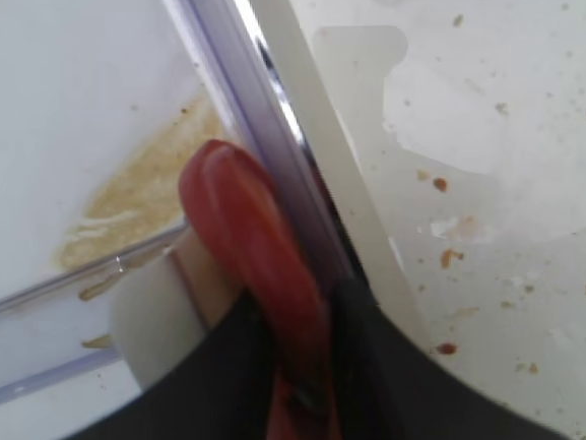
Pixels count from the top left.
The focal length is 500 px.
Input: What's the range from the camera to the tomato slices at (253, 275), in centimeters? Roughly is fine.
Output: About 11cm.
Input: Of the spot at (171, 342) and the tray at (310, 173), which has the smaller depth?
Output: Should be the spot at (171, 342).
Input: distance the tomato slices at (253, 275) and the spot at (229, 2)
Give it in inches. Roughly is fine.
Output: My estimate is 3in.
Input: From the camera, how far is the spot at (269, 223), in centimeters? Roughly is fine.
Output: It's roughly 11cm from the lens.
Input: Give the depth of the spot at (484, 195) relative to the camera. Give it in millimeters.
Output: About 147mm.
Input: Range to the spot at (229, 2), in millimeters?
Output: It's 138mm away.
